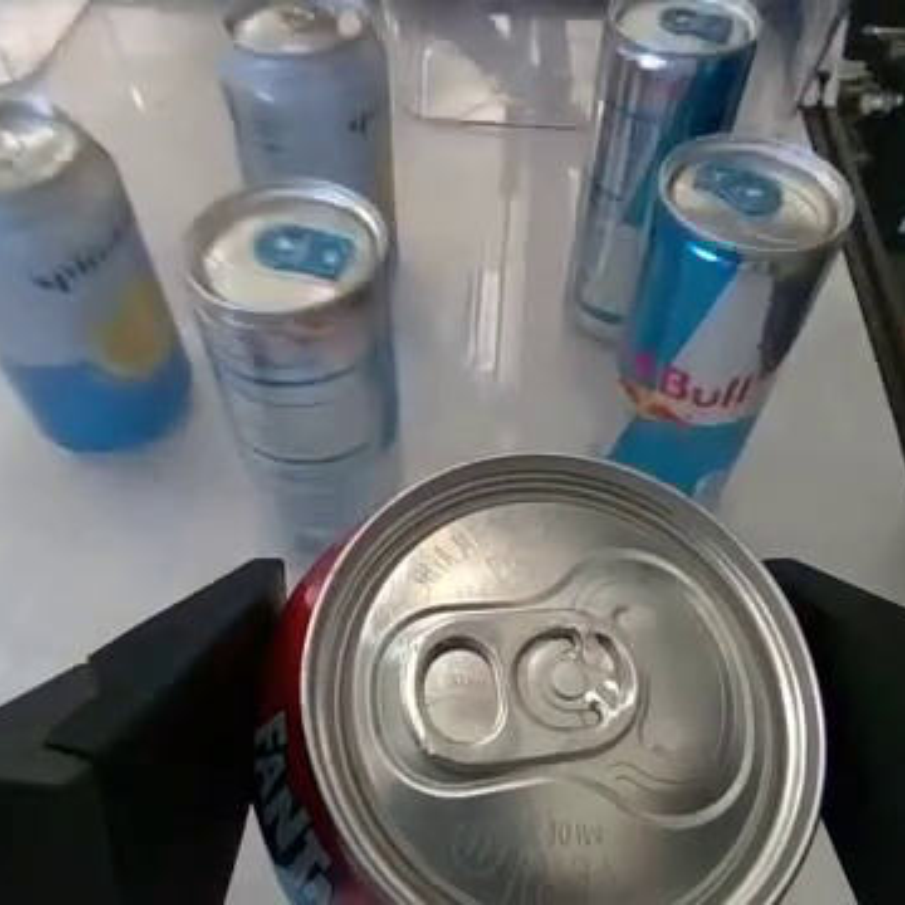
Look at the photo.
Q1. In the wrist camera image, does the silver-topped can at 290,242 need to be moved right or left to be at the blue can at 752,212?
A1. right

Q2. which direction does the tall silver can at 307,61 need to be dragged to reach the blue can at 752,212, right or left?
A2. right

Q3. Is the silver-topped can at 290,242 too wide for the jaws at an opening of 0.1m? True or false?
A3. False

